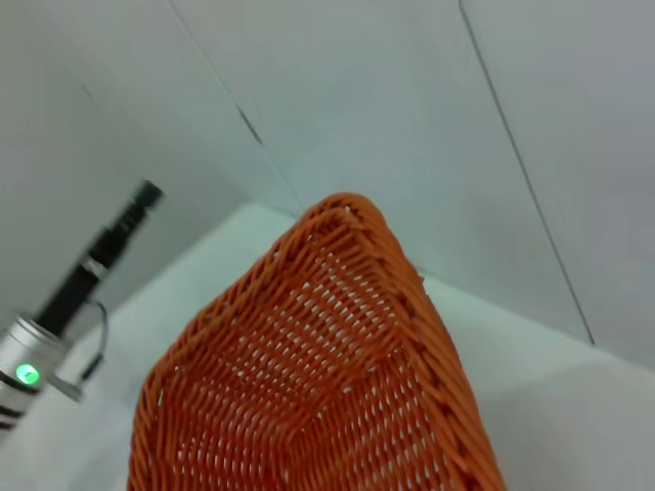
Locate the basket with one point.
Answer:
(318, 400)

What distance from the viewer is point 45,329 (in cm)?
43.6
